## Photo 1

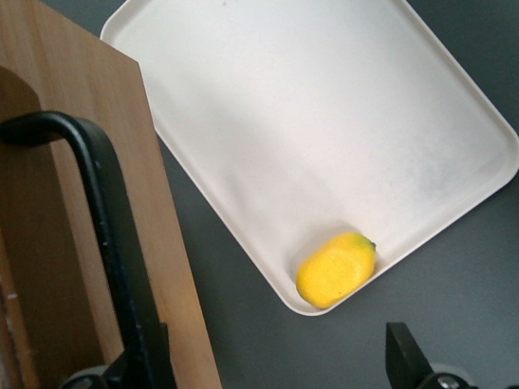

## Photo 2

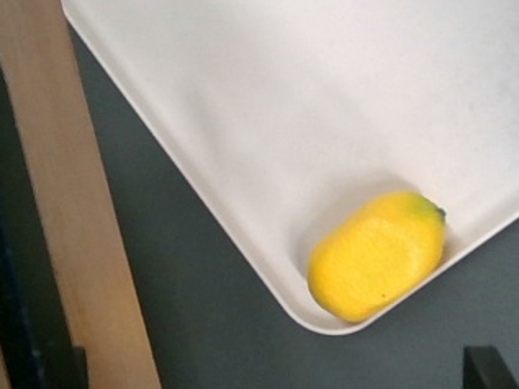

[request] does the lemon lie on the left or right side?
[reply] right
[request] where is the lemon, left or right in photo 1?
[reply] right
